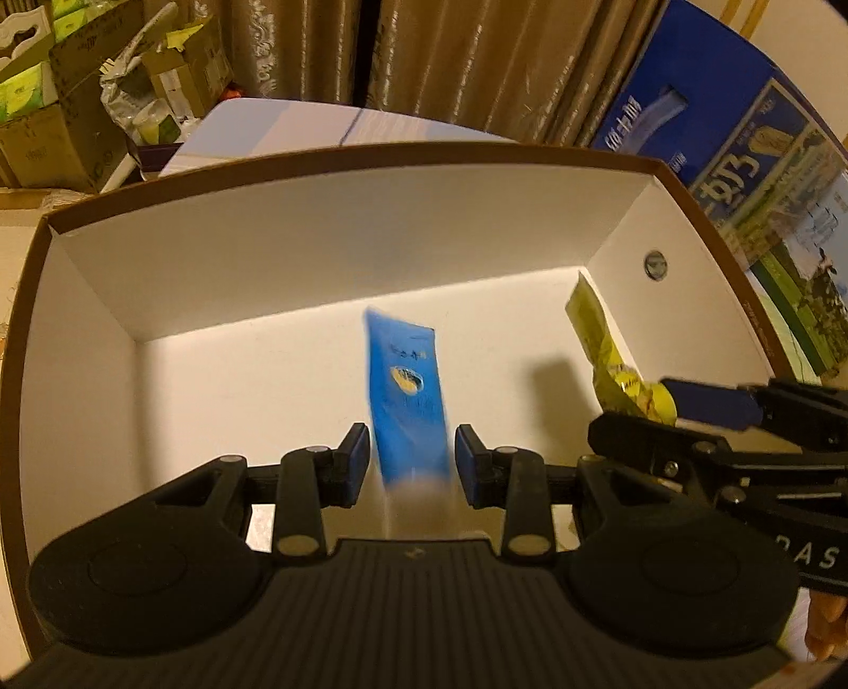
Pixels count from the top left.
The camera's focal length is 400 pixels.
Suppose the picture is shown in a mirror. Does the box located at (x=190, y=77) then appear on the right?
yes
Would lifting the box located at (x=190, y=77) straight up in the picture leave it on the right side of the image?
no
